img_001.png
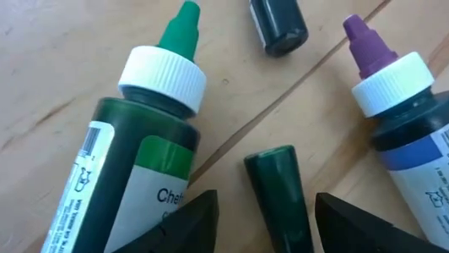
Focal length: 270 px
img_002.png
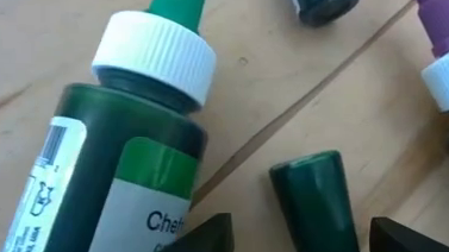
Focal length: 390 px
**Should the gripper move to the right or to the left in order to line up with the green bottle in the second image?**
left

